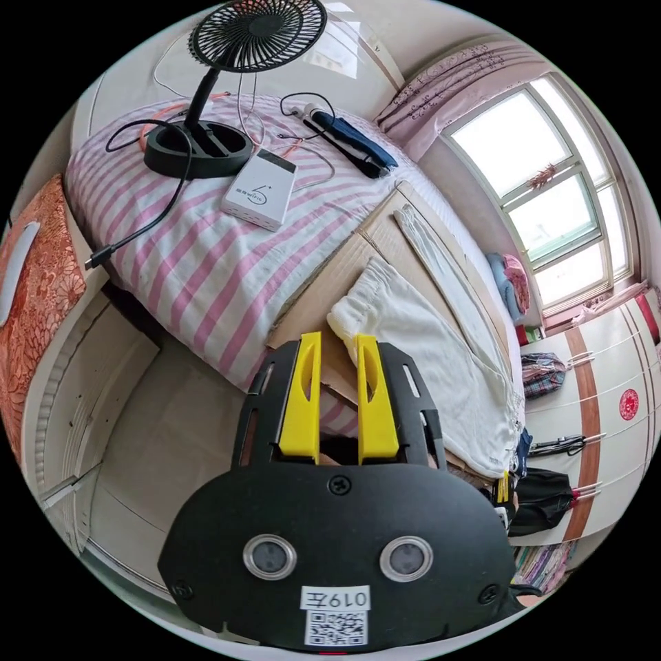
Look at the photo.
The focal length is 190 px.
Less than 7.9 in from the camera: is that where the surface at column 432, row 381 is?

no

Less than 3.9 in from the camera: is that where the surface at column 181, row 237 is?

no

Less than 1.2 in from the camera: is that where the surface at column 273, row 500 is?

no

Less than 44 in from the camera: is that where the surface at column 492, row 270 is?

no

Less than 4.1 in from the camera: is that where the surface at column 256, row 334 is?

no

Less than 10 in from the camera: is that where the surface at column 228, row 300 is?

yes

